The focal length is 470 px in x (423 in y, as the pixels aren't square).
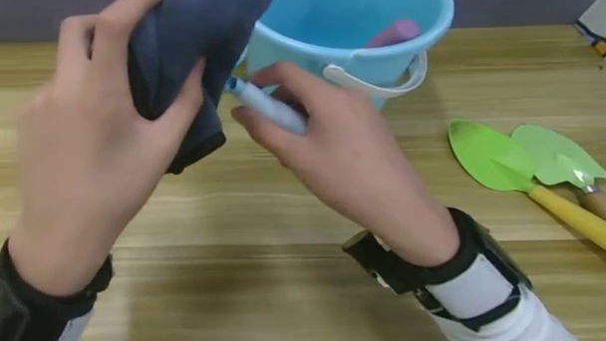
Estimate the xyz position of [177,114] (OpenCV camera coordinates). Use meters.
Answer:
(-0.066, -0.032, 0.240)

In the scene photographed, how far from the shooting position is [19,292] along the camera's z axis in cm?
22.2

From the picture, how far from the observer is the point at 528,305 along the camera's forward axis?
32.8cm

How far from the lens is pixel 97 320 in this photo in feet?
1.41

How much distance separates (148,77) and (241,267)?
1.008ft

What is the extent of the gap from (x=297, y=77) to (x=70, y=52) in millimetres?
146

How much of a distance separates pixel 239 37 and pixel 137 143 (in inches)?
3.39

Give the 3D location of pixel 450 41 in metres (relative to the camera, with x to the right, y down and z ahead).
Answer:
(0.213, -0.215, 0.739)

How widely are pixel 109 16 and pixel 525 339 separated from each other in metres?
0.31

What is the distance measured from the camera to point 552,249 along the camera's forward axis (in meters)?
0.55

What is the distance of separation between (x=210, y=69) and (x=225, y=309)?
0.28 m

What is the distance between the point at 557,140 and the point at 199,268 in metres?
0.44

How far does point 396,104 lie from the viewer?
0.65 metres

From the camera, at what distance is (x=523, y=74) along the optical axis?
70.5cm

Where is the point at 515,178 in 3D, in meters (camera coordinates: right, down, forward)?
(0.222, 0.004, 0.586)

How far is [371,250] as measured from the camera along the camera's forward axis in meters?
0.35

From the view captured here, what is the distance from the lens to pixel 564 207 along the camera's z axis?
564mm

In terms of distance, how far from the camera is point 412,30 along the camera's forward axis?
0.45 m
